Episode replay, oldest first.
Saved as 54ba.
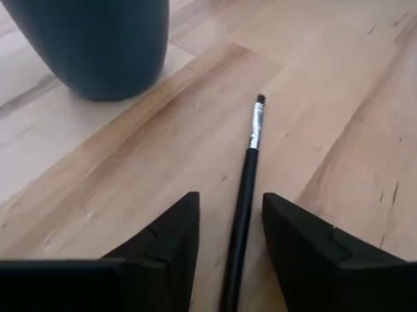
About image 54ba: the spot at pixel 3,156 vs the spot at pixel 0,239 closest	The spot at pixel 0,239
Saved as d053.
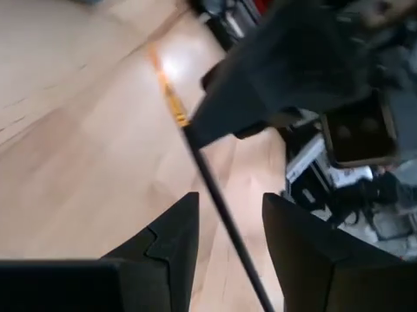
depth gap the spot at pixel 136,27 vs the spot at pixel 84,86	9.2 centimetres
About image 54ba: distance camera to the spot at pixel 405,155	12.8 centimetres
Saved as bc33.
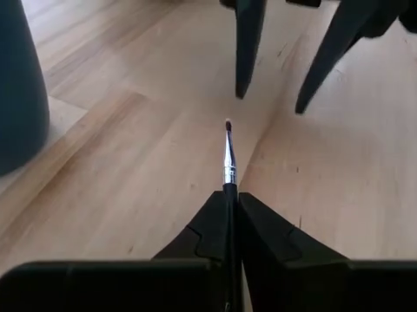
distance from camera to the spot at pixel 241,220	9.0 centimetres
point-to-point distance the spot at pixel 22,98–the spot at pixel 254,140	11.0 centimetres
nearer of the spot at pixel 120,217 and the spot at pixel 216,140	The spot at pixel 120,217
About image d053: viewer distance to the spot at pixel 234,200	34.9 centimetres
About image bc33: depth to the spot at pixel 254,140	15.4 centimetres
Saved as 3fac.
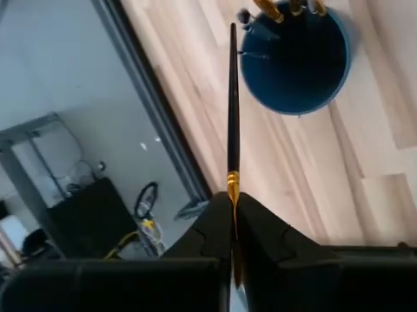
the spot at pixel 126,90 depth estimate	185.5 centimetres
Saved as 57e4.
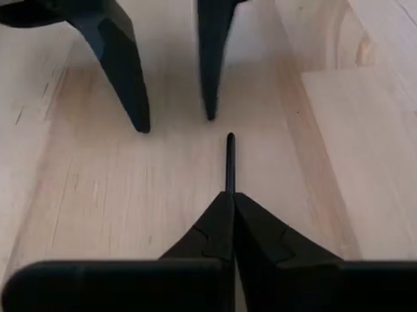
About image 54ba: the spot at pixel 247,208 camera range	11.0 centimetres
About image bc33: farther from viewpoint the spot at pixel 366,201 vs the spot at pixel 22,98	The spot at pixel 366,201
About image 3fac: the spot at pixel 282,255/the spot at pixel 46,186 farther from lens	The spot at pixel 46,186
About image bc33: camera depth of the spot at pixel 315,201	13.2 centimetres
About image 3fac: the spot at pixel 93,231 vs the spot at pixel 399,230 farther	The spot at pixel 93,231
